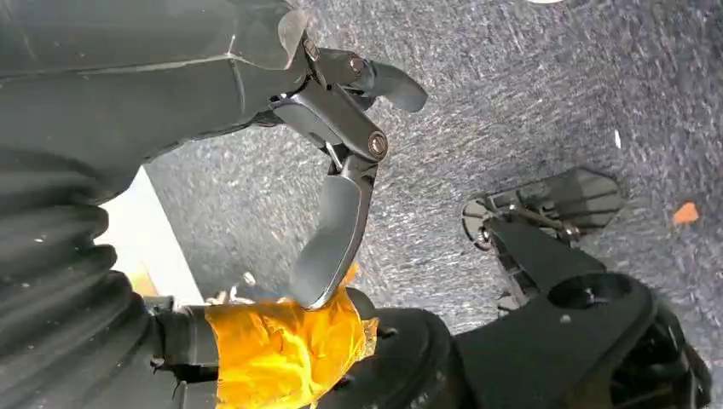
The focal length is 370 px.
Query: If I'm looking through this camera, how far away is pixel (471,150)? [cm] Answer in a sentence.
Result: In camera coordinates, pixel (471,150) has a depth of 65.8 cm.
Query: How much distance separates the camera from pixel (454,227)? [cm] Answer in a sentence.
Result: From the viewpoint of this photo, pixel (454,227) is 70.2 cm away.
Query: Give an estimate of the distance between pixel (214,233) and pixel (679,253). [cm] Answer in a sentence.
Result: Taking depth into account, pixel (214,233) and pixel (679,253) are 110.1 cm apart.
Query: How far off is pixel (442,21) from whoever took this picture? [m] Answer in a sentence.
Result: In camera coordinates, pixel (442,21) has a depth of 0.642 m.
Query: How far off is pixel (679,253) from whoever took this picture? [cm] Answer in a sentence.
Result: In camera coordinates, pixel (679,253) has a depth of 51.7 cm.
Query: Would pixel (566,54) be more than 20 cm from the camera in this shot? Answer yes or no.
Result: yes
